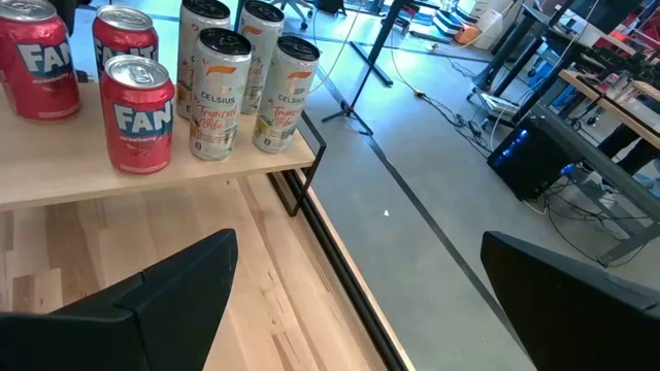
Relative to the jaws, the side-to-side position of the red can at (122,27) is 24.4cm left.
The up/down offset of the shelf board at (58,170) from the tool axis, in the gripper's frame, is 5.3cm down.
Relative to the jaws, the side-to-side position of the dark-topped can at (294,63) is 6.1cm left.
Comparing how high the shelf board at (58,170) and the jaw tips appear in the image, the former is higher.
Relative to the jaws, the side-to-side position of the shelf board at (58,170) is 30.8cm left.
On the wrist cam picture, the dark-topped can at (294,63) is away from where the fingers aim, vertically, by 5.3cm up.
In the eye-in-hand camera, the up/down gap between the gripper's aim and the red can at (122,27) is 9.1cm up.
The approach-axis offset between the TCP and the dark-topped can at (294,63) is 32.7cm.
